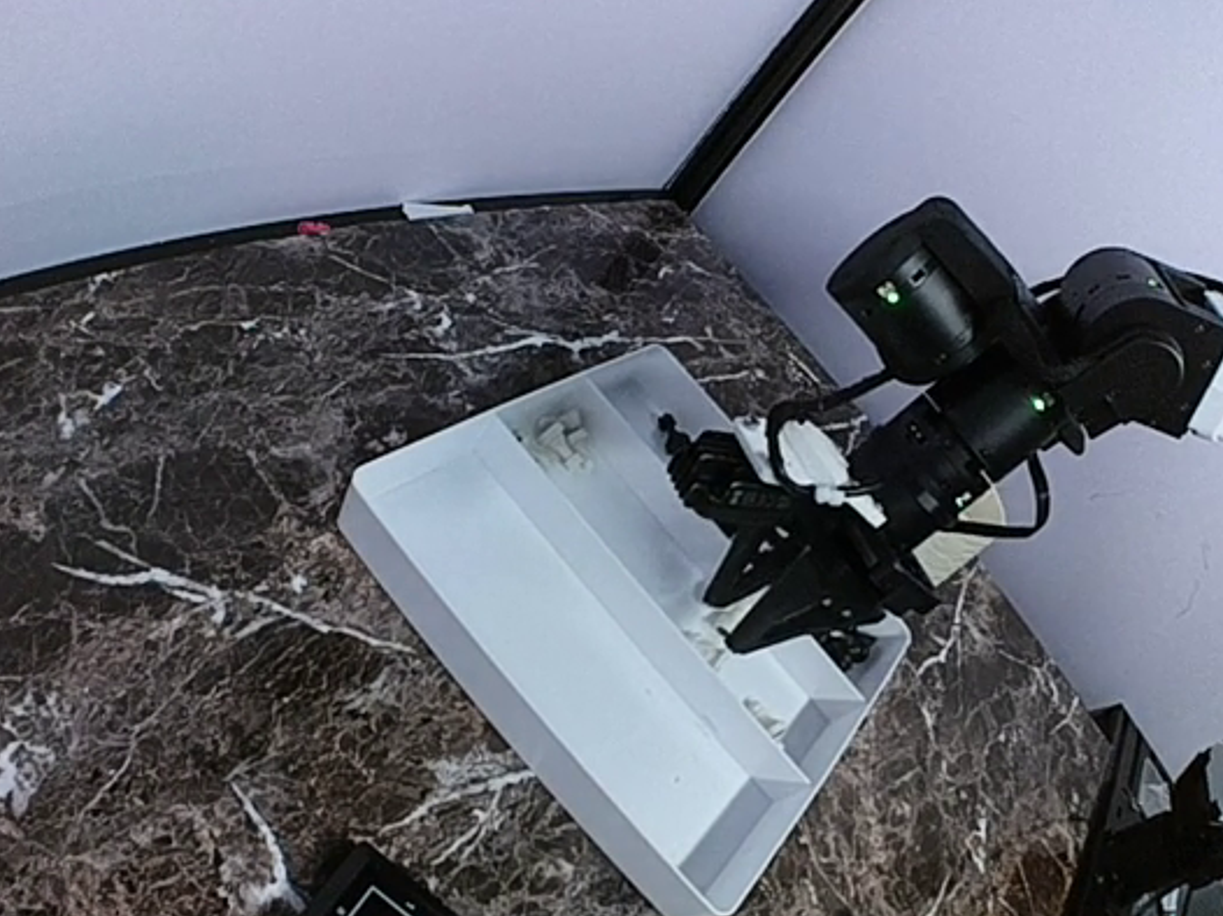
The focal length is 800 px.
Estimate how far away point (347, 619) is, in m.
0.348
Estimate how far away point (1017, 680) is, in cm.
63.6
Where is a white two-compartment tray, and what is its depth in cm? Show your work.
Pixel: (554, 577)
Endpoints: (477, 416), (808, 803)
Size in pixels = √((808 - 477)² + (803 - 416)²) = 509 px
Physical size ≈ 26.8 cm
Depth = focal length · physical size / size in pixels = 800 · 26.8 / 509 = 42.1 cm
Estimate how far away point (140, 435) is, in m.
0.331
